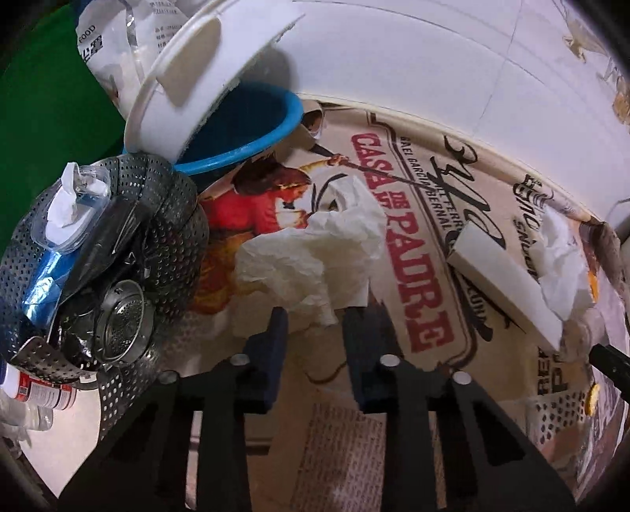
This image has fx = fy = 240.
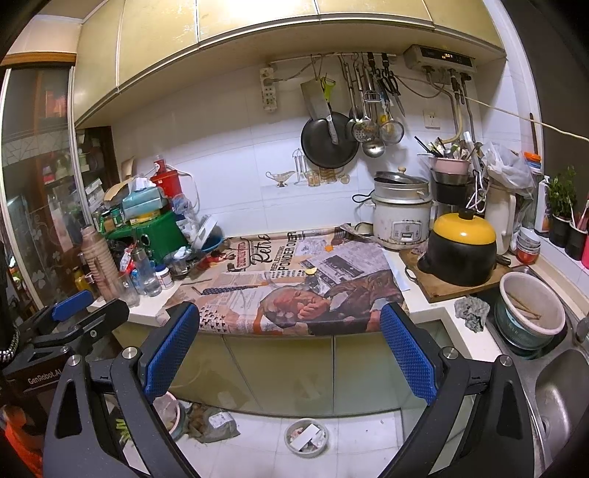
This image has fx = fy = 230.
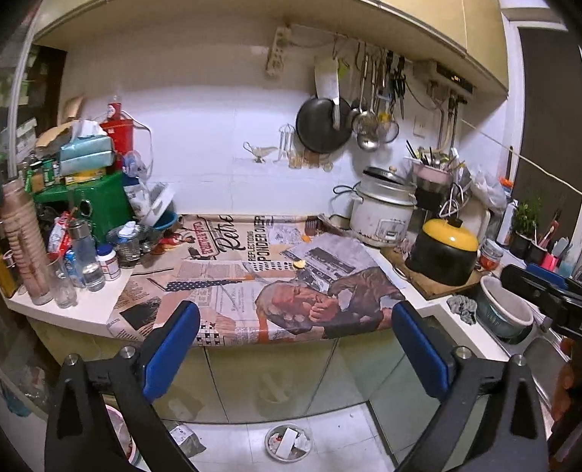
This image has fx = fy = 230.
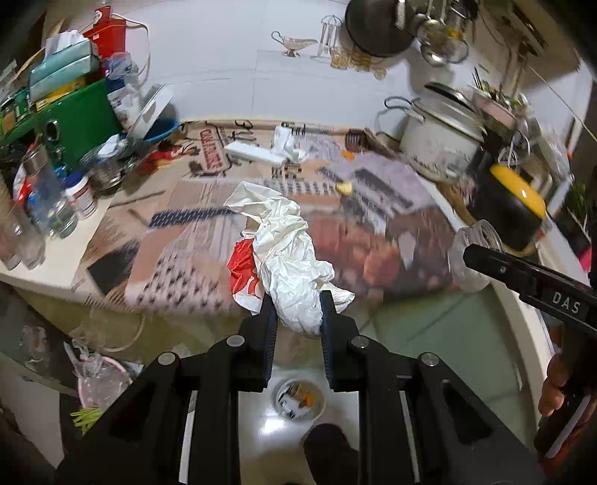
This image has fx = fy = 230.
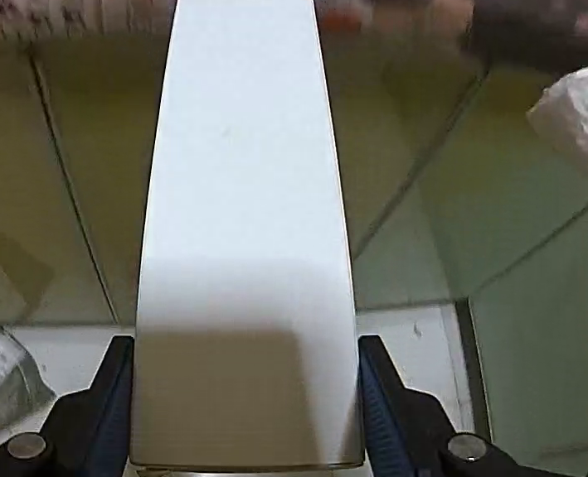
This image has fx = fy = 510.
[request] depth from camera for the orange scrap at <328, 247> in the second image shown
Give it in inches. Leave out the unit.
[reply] 35.6
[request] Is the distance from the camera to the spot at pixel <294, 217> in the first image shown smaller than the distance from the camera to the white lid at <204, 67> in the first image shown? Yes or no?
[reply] No
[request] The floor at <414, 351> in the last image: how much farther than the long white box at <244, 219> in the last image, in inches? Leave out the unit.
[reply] 34.3
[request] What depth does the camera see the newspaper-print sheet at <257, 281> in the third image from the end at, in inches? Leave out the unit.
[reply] 23.1
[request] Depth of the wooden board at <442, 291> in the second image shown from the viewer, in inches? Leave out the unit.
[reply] 19.5
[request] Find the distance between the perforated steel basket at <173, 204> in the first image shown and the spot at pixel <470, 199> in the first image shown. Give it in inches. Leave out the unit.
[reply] 10.8
